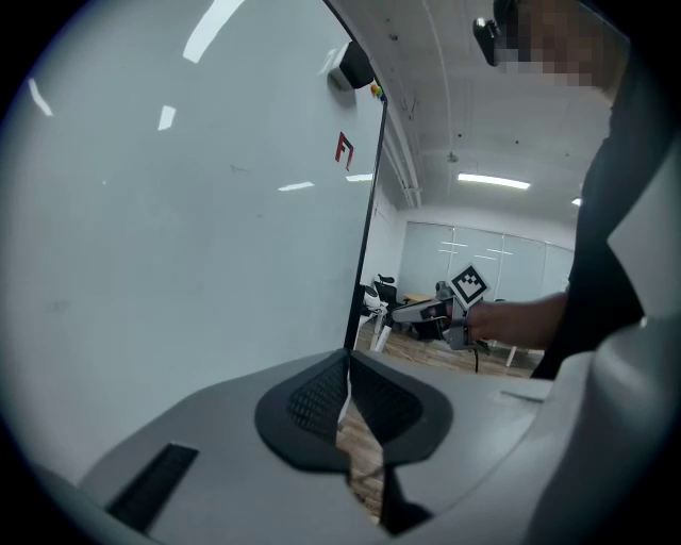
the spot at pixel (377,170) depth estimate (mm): 370
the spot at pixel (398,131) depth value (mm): 1410
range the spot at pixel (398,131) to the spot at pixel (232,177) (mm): 2107
